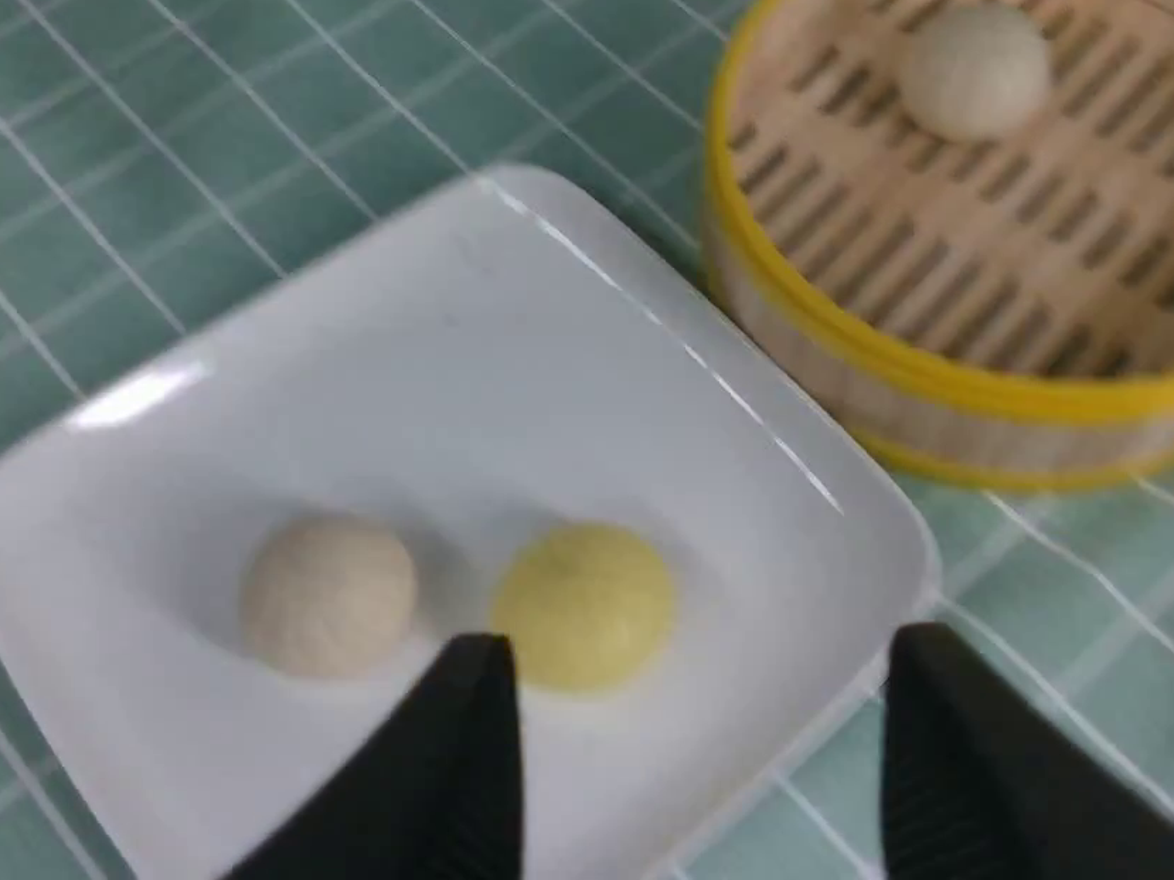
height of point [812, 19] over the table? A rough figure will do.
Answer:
approx. 46 mm
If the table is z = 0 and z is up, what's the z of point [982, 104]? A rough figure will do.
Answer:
approx. 48 mm
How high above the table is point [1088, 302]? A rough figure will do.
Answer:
approx. 30 mm
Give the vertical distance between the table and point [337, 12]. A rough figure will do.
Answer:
approx. 0 mm
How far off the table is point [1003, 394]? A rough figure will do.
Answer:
approx. 65 mm
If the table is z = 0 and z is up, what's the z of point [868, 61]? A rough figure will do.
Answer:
approx. 32 mm
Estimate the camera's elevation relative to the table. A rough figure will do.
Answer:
approx. 391 mm
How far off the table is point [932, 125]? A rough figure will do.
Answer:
approx. 35 mm
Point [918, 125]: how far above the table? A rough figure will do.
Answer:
approx. 30 mm
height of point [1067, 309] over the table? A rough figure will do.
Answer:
approx. 30 mm
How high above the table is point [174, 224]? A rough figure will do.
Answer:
approx. 0 mm
